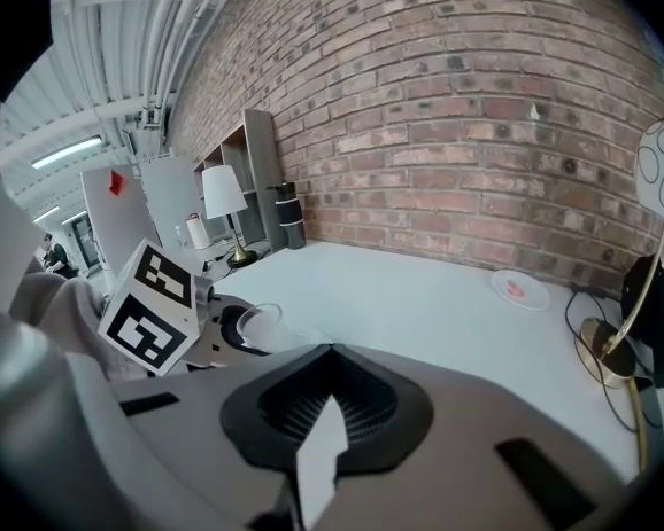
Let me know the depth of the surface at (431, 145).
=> The image puts the surface at (431, 145) at a depth of 34 centimeters.
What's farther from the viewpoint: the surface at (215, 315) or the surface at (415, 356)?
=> In this photo, of the surface at (215, 315) and the surface at (415, 356), the more distant one is the surface at (415, 356).
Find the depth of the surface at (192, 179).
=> Relative to the camera, the surface at (192, 179) sits at a depth of 124 centimeters.
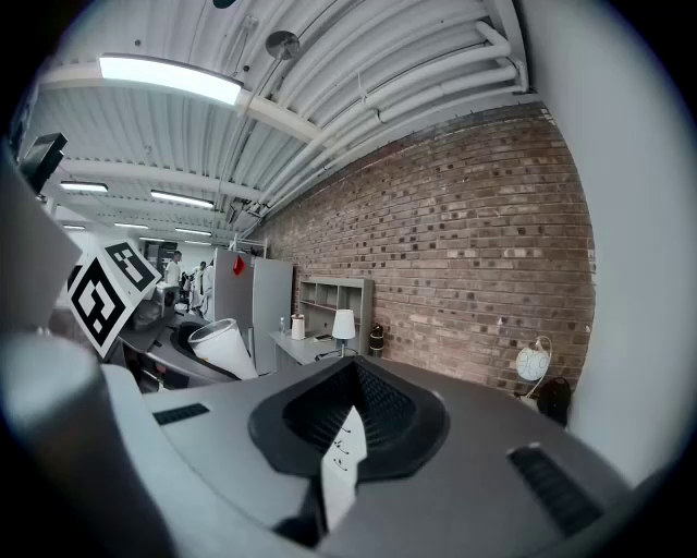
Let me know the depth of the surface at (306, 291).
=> The image puts the surface at (306, 291) at a depth of 172 centimeters.
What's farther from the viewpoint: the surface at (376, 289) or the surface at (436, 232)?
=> In this photo, of the surface at (376, 289) and the surface at (436, 232), the more distant one is the surface at (376, 289).
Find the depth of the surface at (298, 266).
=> Relative to the camera, the surface at (298, 266) sits at a depth of 208 centimeters.
